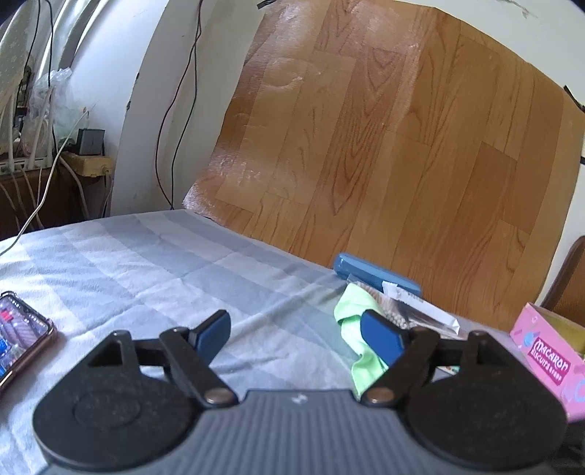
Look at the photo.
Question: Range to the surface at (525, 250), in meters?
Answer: Roughly 0.391 meters.

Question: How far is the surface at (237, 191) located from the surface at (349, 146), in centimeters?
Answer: It comes to 21.8 centimeters.

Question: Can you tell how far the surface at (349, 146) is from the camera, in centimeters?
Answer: 44.6 centimeters or so.

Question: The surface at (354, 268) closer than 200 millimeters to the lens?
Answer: no

